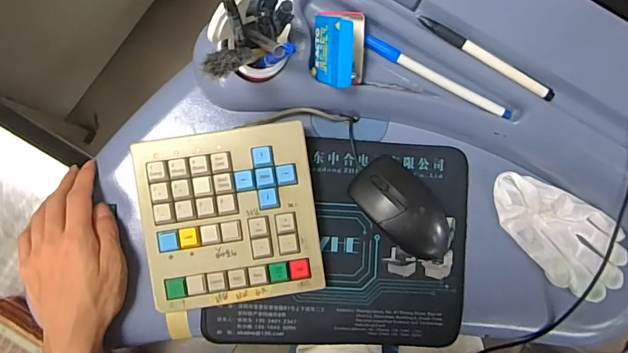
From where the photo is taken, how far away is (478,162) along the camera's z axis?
427 millimetres

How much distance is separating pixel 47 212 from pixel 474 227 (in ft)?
1.33

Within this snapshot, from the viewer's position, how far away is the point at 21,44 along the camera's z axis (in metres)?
0.78

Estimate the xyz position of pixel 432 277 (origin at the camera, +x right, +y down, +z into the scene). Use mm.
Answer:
(116, 100, 419)

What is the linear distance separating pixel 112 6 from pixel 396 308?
919 mm

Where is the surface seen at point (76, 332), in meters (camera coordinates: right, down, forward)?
(-0.202, 0.133, 0.364)

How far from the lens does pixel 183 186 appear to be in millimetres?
380

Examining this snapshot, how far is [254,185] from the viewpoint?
38.4cm

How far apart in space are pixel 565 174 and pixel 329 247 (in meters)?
0.24

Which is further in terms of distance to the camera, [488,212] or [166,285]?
[488,212]

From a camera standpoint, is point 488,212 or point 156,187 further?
point 488,212

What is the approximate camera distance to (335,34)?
1.131ft

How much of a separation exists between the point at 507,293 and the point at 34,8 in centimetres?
87.6

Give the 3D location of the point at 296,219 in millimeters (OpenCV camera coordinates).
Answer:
(-16, 40, 391)

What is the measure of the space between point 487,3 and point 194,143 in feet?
0.92

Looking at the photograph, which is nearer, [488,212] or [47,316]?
[47,316]

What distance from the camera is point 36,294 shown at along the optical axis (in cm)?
37.3

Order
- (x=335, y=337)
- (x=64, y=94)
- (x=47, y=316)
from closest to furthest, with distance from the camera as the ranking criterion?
(x=47, y=316) → (x=335, y=337) → (x=64, y=94)

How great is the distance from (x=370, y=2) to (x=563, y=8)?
0.514 feet

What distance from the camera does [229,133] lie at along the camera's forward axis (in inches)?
15.15

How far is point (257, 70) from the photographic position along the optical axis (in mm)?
381

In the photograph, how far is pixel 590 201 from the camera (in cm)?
42.4

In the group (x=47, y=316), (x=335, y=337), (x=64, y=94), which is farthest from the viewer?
(x=64, y=94)
